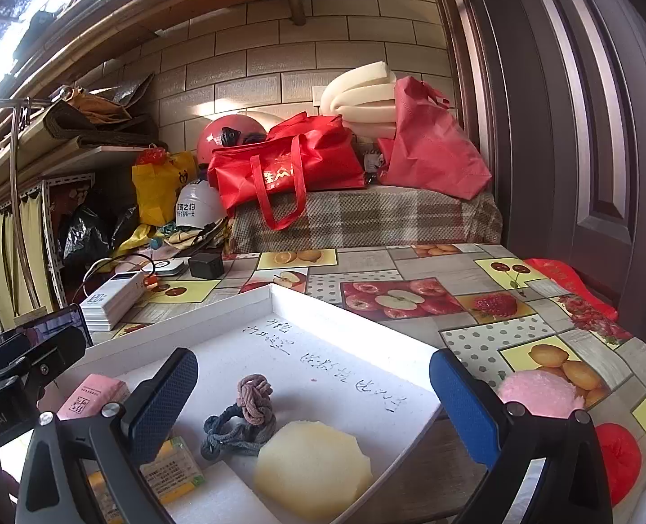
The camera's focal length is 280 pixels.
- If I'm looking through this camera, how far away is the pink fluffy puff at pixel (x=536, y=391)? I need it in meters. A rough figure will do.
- 0.14 m
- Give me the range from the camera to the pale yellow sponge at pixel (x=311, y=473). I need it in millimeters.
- 123 mm
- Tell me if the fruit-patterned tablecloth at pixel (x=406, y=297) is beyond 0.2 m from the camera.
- yes
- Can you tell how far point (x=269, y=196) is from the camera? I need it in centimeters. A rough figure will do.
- 67 cm
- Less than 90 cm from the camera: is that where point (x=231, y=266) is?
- yes
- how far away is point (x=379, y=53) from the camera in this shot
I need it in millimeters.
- 838 mm
